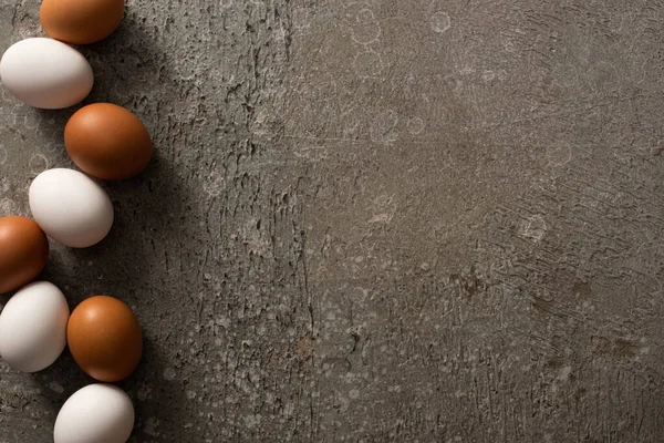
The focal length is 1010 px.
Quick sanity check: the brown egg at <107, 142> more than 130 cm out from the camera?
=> No
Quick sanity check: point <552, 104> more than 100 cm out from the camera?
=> No
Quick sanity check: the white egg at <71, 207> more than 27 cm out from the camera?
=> Yes
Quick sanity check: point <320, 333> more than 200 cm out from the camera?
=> No
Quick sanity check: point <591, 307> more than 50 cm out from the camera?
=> Yes
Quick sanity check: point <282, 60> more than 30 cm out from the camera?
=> Yes
